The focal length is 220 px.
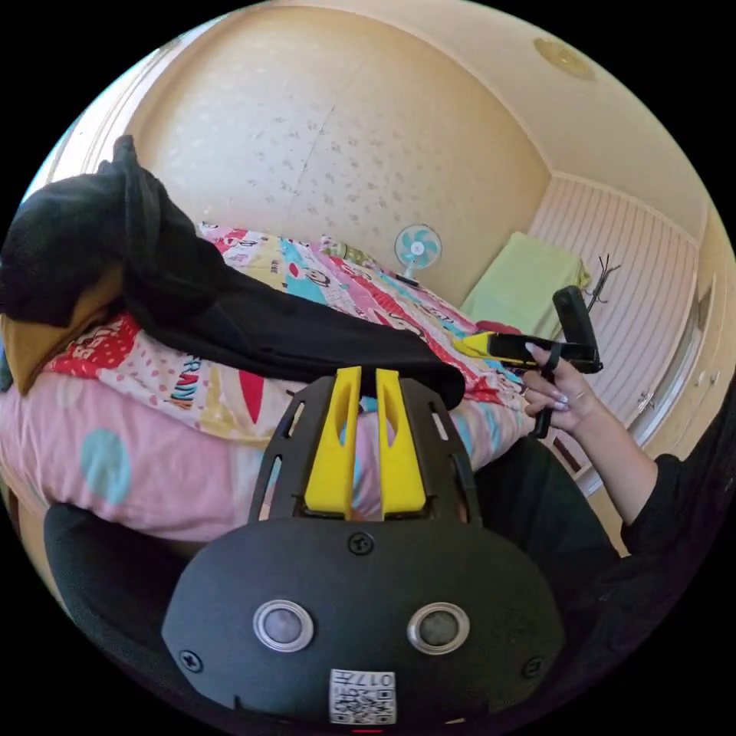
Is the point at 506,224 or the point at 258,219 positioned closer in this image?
the point at 258,219

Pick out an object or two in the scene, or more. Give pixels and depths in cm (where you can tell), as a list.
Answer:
- cartoon-print bedspread [192,383]
- tan garment [31,345]
- small fan [418,249]: 159.5 cm
- black pants [307,337]

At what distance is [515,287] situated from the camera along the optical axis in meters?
1.958

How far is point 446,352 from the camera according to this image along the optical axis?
62.1 centimetres

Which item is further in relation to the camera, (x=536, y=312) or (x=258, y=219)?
(x=536, y=312)

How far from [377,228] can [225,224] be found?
49.67 inches

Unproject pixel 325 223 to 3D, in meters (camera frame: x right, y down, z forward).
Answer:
(-0.383, -1.244, 1.473)

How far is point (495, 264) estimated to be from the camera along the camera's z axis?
82.89 inches

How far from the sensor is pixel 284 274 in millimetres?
614

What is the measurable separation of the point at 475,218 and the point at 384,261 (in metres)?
1.160

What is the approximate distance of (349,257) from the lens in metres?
1.501

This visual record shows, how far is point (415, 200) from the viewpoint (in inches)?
60.73

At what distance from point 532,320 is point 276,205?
2.580 metres

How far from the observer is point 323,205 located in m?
1.377

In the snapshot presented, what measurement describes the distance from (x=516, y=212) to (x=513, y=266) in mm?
754

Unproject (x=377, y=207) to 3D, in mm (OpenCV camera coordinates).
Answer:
(42, -1440, 1507)

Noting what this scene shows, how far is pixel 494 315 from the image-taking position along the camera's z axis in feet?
7.011
